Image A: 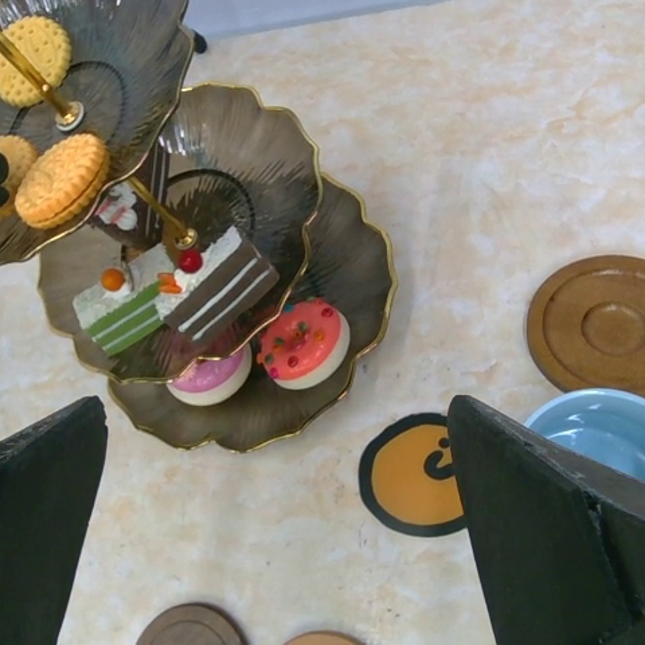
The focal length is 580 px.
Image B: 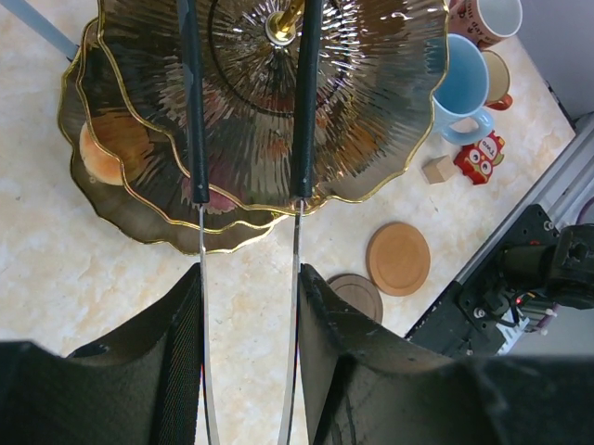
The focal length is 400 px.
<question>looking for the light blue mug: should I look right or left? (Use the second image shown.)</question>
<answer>right</answer>
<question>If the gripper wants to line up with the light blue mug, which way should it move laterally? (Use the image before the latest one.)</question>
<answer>right</answer>
